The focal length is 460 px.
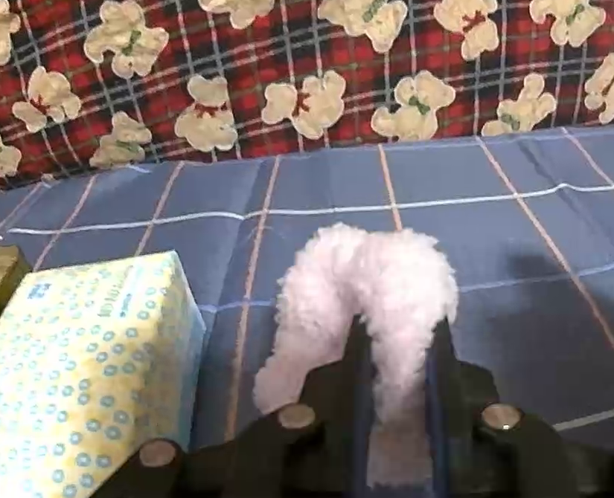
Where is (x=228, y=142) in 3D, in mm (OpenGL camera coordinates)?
(-75, 96, -409)

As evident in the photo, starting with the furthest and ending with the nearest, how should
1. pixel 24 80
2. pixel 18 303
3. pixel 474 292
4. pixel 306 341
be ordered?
1. pixel 24 80
2. pixel 474 292
3. pixel 18 303
4. pixel 306 341

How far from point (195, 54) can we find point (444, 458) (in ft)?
1.18

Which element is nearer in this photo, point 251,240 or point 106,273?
point 106,273

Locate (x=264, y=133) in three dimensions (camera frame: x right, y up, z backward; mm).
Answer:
(-41, 104, -404)

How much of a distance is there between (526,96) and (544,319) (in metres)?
0.26

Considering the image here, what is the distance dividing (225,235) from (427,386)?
0.23m

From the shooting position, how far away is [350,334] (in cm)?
10.6

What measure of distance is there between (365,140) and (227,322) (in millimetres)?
239

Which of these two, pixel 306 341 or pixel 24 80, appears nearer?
pixel 306 341

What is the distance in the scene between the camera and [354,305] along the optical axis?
0.11 meters

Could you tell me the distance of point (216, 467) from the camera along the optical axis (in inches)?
2.91

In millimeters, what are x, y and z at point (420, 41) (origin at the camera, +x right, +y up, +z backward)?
(91, 175, -347)

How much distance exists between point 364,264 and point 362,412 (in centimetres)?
4.3

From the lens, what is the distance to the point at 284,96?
1.249 feet

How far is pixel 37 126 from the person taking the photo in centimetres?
37.6

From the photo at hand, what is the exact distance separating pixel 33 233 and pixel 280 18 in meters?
0.28

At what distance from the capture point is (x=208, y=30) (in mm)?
334

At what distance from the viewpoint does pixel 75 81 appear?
1.148ft

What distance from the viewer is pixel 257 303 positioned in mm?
244

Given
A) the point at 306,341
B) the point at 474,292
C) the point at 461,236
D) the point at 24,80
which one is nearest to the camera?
the point at 306,341

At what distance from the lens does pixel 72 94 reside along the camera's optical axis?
1.176ft
